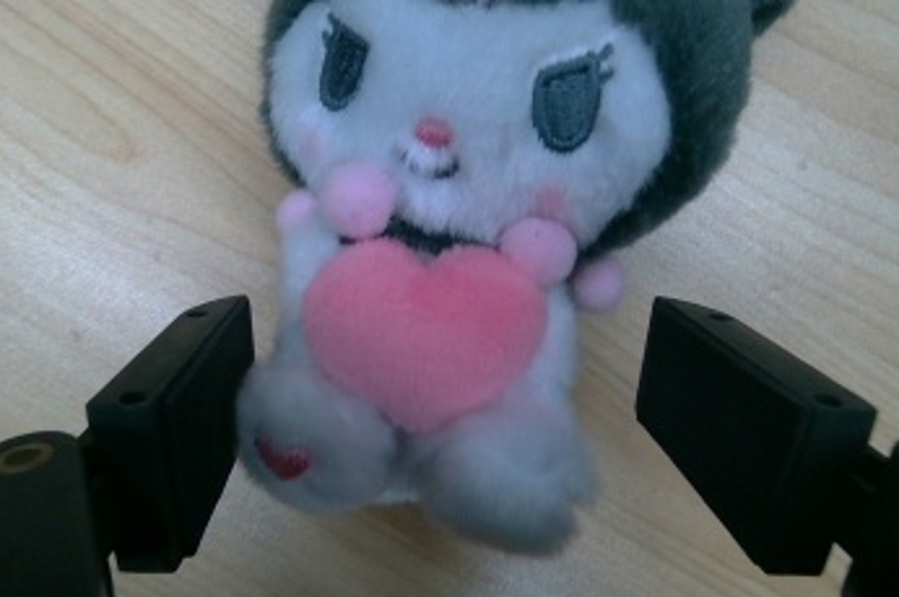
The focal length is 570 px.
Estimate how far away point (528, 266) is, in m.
0.07
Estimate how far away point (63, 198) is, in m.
0.12
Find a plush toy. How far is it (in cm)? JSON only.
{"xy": [500, 131], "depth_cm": 7.2}
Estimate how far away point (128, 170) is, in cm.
11.8
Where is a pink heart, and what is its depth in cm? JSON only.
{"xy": [424, 330], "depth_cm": 7.0}
